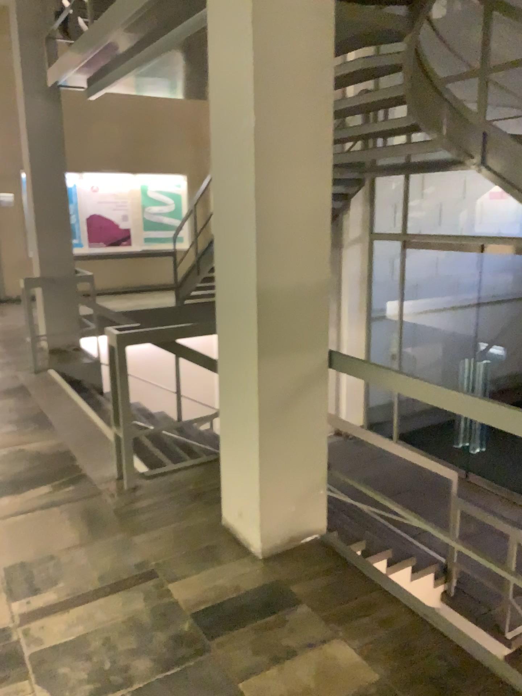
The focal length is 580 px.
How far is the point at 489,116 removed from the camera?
4.16m

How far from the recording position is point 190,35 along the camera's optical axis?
3559mm

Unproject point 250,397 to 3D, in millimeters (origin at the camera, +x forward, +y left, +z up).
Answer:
(2496, 42, -243)

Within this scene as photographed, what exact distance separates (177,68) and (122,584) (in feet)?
11.6

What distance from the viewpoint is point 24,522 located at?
2902 mm

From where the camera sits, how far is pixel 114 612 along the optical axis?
2.24m

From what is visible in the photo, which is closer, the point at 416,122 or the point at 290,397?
the point at 290,397

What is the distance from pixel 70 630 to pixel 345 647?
1.01 m

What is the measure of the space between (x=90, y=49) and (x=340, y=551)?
13.0 ft

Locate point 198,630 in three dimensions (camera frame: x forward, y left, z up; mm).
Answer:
(2135, 226, -1068)

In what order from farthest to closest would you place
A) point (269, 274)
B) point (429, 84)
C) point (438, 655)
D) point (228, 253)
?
point (429, 84), point (228, 253), point (269, 274), point (438, 655)

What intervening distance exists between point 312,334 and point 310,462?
596 mm

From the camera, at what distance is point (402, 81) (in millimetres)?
4113

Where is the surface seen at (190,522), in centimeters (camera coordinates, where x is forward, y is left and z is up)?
(288, 35, -90)

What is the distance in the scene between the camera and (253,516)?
8.63 ft

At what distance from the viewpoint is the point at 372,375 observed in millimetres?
2389

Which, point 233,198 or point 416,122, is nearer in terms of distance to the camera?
point 233,198

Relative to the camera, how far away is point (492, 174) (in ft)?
14.1

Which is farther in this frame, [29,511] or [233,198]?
[29,511]

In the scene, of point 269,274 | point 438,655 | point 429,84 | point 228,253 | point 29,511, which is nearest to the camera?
point 438,655

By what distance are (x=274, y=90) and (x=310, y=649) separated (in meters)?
2.05

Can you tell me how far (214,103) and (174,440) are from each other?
2.26 meters

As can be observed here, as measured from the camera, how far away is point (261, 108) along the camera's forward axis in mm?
2211
